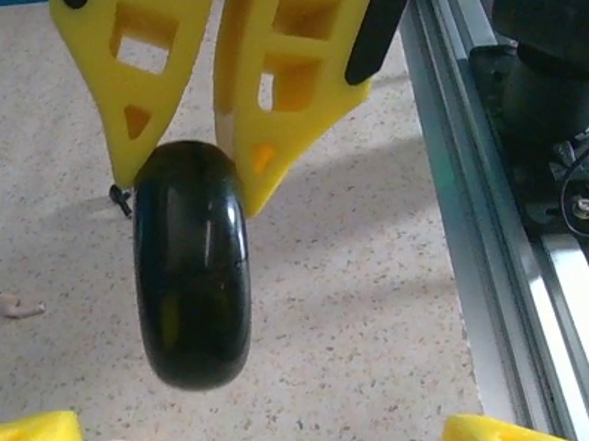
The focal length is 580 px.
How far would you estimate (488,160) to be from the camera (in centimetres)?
43.4

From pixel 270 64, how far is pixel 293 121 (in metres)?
0.01

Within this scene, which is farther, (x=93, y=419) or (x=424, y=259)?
(x=424, y=259)

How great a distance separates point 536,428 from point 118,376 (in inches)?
9.14

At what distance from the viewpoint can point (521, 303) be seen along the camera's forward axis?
0.36 metres

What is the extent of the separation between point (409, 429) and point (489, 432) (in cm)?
24.2

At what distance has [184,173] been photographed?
0.334 feet

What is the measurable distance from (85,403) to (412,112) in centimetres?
32.2

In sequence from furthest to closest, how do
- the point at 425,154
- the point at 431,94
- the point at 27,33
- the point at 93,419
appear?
the point at 27,33 → the point at 431,94 → the point at 425,154 → the point at 93,419

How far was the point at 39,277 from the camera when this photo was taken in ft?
1.26

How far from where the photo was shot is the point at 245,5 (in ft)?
0.34

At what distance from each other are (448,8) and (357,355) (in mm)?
379

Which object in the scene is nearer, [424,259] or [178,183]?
[178,183]

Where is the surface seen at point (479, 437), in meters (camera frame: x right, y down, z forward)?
(0.025, 0.030, 0.081)

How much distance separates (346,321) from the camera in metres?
0.35

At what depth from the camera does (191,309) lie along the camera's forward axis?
0.310 feet

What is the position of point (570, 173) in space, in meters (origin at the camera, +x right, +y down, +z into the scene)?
(0.183, -0.031, 0.398)

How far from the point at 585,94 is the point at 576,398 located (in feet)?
0.64

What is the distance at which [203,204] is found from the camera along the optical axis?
0.327 feet

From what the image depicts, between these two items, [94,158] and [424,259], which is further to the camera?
[94,158]

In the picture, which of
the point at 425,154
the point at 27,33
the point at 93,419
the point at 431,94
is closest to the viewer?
the point at 93,419

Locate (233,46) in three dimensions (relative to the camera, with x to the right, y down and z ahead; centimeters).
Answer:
(-1.1, -3.2, 10.8)

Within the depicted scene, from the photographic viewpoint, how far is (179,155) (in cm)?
10.4
